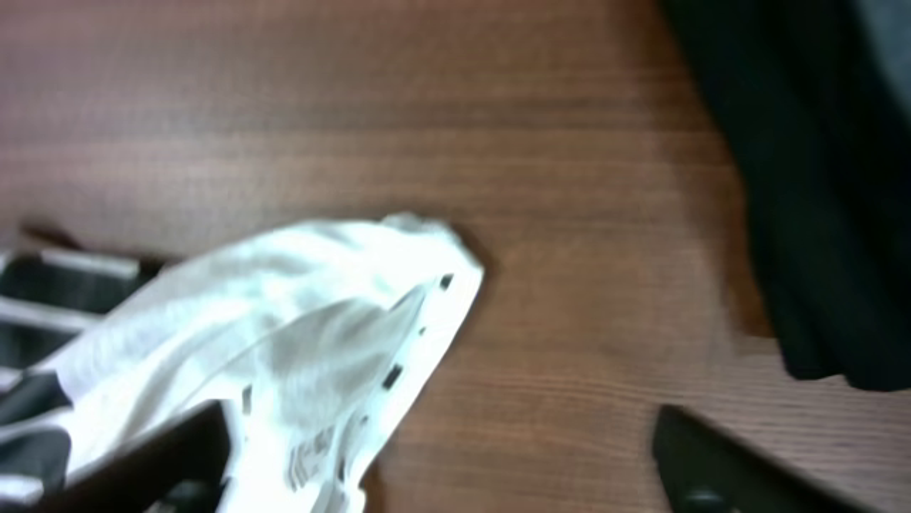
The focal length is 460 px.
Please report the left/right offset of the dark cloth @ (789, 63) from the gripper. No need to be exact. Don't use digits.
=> twelve centimetres to the right
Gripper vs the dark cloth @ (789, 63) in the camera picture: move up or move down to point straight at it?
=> up
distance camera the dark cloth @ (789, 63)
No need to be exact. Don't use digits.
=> sixteen centimetres
